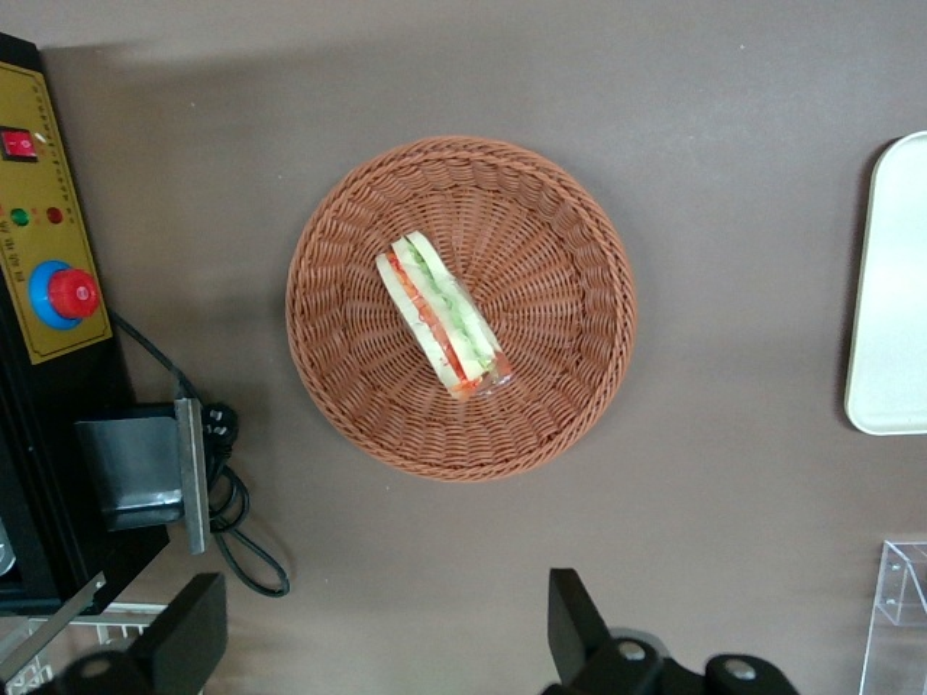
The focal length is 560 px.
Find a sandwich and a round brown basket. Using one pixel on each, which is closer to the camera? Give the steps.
Sandwich: at (436, 313), depth: about 42.9 cm
Round brown basket: at (556, 232), depth: about 48.1 cm
Comparison: 42.9 < 48.1
Closer: sandwich
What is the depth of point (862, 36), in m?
0.438
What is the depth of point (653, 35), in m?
0.448
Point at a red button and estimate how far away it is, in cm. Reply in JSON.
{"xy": [65, 293], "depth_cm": 47.1}
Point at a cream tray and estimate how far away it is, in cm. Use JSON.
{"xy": [887, 290], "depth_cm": 48.3}
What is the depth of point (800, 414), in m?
0.522
